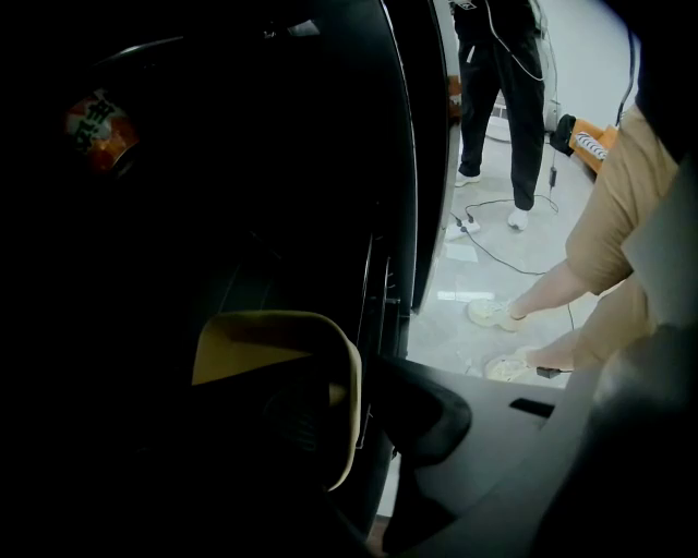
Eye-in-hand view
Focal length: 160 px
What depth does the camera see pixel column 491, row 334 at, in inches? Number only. 25.9
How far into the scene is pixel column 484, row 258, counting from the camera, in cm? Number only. 84.8
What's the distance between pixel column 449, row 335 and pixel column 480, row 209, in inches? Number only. 38.7
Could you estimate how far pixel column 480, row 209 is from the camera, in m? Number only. 1.014
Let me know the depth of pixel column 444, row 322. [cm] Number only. 77.8
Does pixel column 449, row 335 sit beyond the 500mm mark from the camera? Yes.
